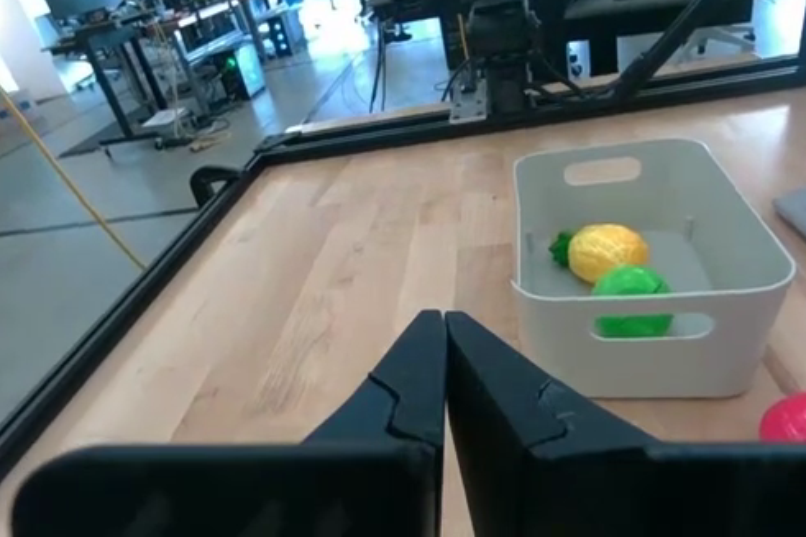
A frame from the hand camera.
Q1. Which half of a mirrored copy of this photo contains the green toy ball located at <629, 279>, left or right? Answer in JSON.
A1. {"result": "left"}

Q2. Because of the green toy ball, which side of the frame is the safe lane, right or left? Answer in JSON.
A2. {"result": "left"}

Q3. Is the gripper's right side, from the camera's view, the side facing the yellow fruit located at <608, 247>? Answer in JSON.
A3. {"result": "yes"}

